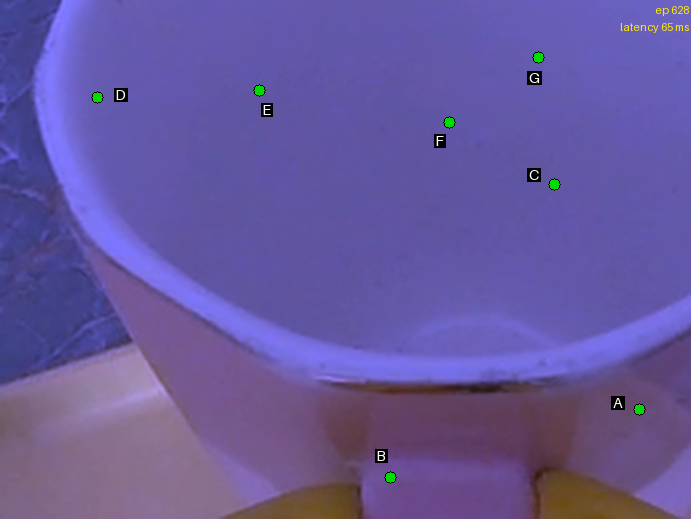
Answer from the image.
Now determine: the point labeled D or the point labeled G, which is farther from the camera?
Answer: point labeled G
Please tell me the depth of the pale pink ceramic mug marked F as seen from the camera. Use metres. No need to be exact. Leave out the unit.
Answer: 0.15
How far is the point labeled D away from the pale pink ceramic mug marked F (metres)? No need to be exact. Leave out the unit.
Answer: 0.06
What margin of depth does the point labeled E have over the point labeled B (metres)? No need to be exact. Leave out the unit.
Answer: 0.05
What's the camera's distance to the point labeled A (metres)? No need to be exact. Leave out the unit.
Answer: 0.09
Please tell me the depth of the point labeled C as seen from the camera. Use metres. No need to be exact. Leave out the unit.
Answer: 0.15
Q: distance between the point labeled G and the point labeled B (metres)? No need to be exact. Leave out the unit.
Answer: 0.07
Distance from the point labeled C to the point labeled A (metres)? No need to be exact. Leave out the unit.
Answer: 0.07
